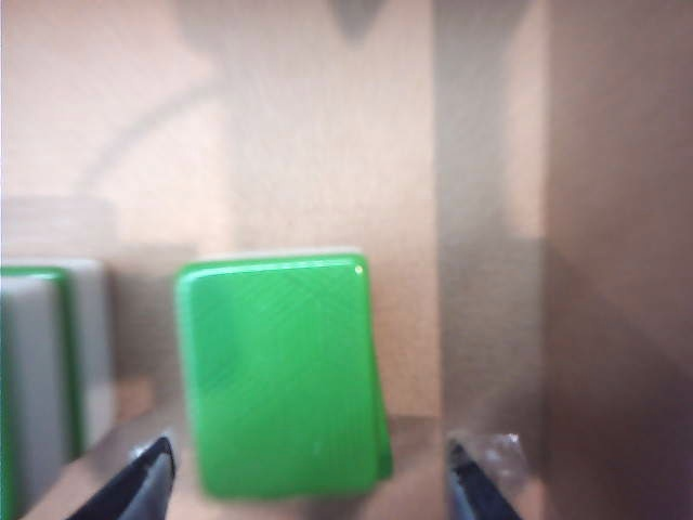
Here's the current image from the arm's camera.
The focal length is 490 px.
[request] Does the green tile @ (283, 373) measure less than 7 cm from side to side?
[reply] Yep.
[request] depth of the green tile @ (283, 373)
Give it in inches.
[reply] 3.1 in.
